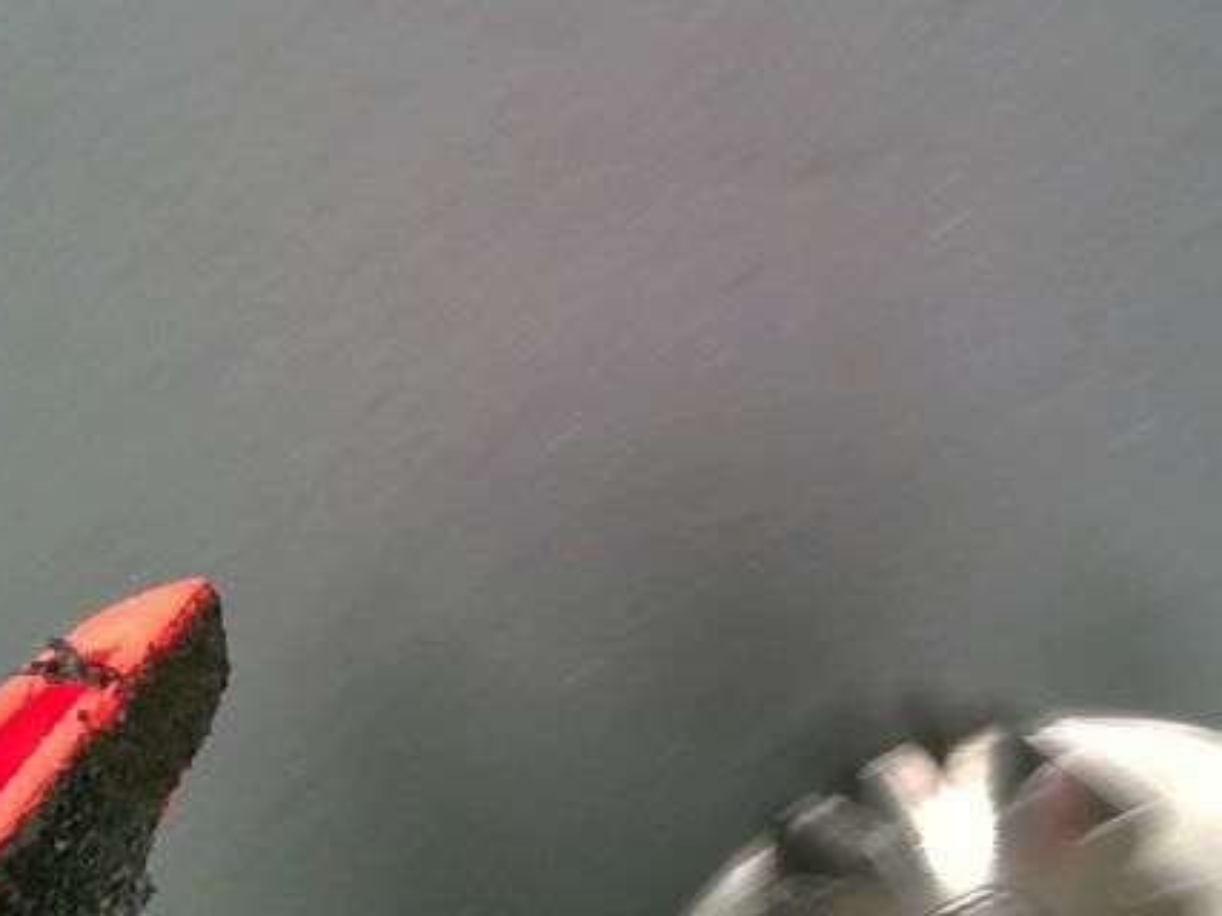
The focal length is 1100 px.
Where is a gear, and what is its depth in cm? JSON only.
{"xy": [977, 894], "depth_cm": 12.3}
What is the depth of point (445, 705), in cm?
16.2
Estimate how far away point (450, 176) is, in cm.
17.2
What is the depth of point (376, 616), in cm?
16.3
